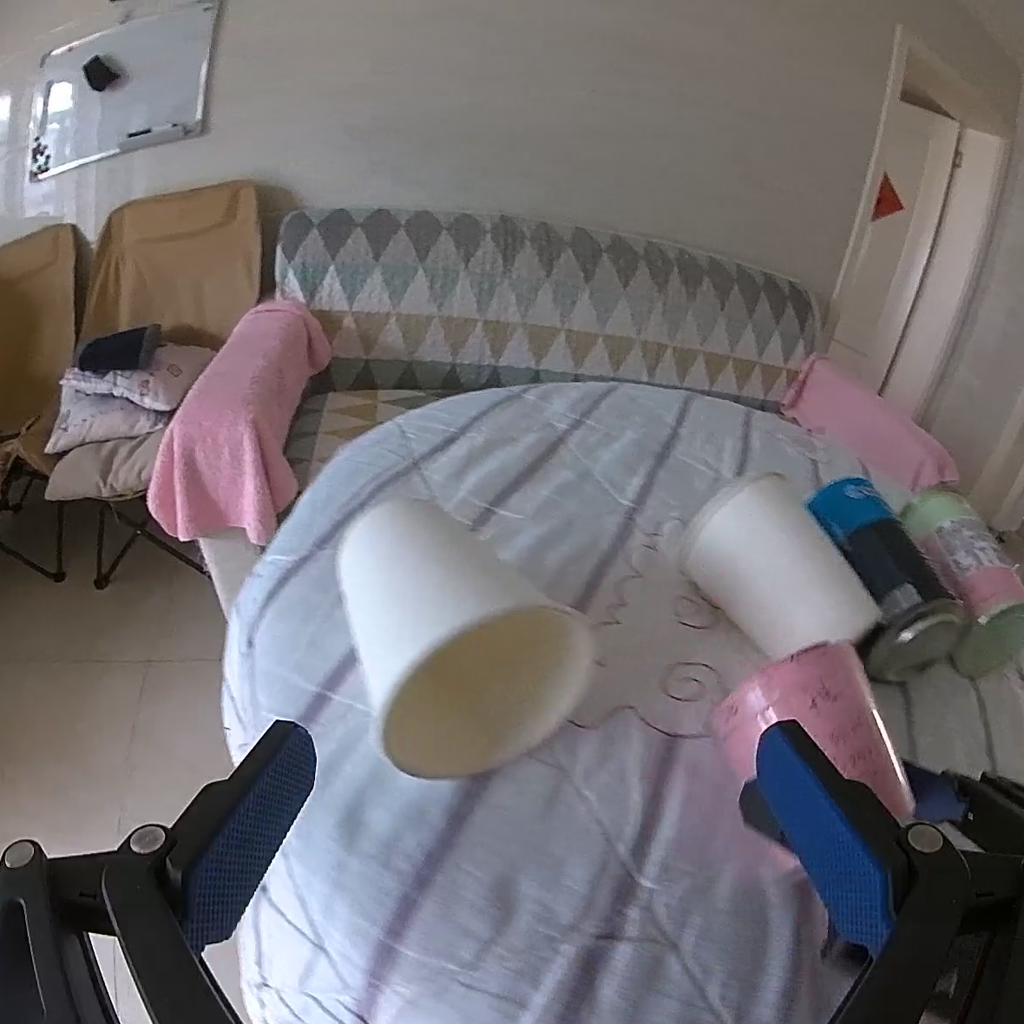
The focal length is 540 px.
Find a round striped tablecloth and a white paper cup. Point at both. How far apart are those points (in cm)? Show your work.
Round striped tablecloth: pixel (545, 911), depth ≈ 13.7 cm
White paper cup: pixel (458, 642), depth ≈ 13.8 cm
Offset in the image plane ≈ 8.7 cm
Depth offset = 13.8 - 13.7 = 0.1 cm
Distance = √(offset in the image plane² + depth offset²) = √(8.7² + 0.1²) = 8.7 cm
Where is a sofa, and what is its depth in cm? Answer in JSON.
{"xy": [545, 295], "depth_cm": 116.8}
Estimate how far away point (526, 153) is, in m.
1.051
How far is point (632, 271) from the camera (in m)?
1.198
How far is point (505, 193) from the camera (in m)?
1.118
